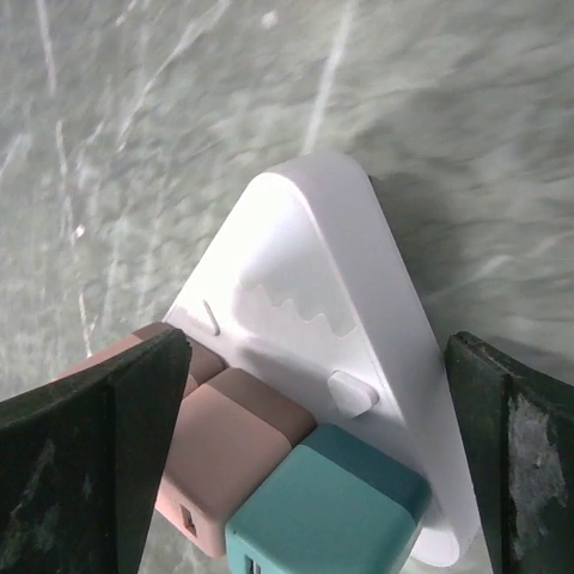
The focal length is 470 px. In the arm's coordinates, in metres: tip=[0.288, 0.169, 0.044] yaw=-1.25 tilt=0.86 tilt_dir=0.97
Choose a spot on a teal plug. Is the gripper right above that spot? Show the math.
Teal plug: pixel (340, 508)
Spot straight below the gripper: (324, 336)
Gap right in the image ≈ 0.022 m
Gap up in the image ≈ -0.039 m
Image right, in the arm's axes = (cos(yaw), sin(yaw)) = (cos(-1.25), sin(-1.25)) = (0.315, -0.949)
Image up, in the arm's axes = (-sin(yaw), cos(yaw)) = (0.949, 0.315)
Move = gap right · image right + gap up · image up = 0.022 · (0.315, -0.949) + (-0.039) · (0.949, 0.315) = (-0.030, -0.033) m
New position = tip + move = (0.288, 0.169) + (-0.030, -0.033) = (0.258, 0.136) m
Distance to move = √((-0.030)² + (-0.033)²) = 0.045 m
Lined up (within 0.02 m)? 0.045 ≥ 0.02, so no
